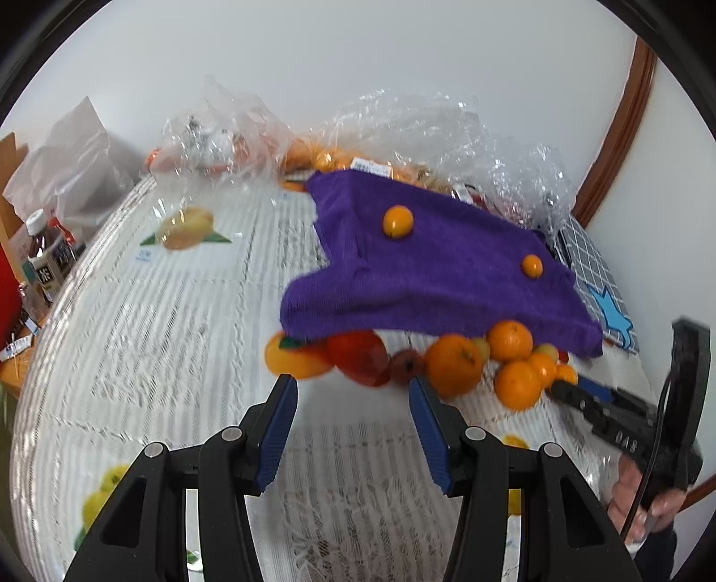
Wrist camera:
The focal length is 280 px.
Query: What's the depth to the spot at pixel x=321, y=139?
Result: Somewhere near 0.350m.
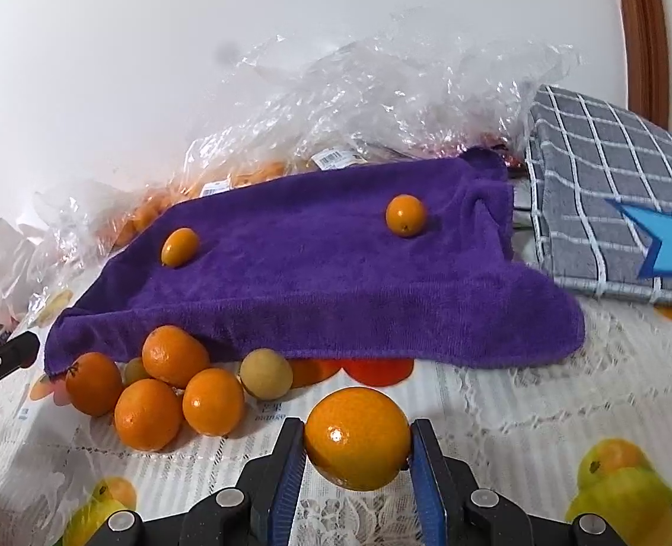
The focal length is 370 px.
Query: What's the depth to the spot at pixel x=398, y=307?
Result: Somewhere near 0.173m.
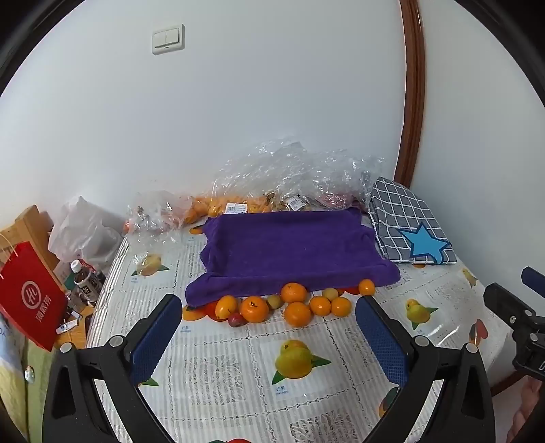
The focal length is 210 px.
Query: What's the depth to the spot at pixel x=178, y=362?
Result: Somewhere near 0.244m.
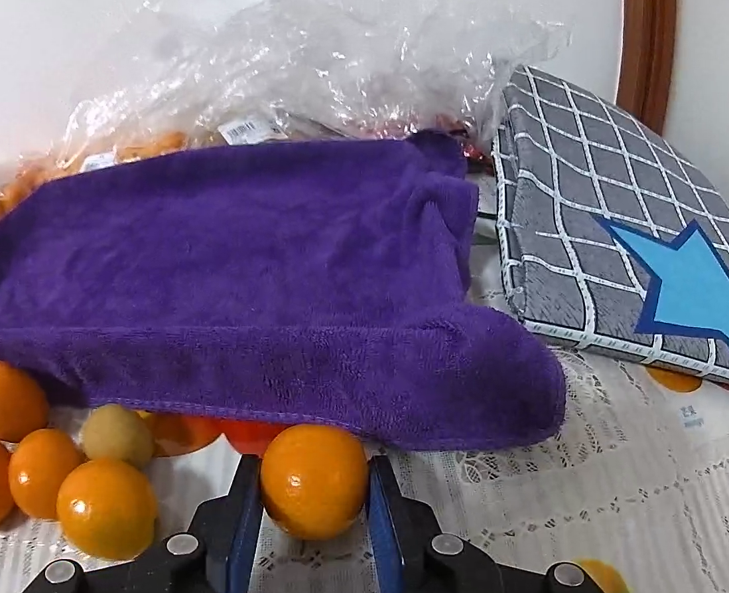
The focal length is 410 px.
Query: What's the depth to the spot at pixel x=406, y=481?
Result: Somewhere near 0.129m.
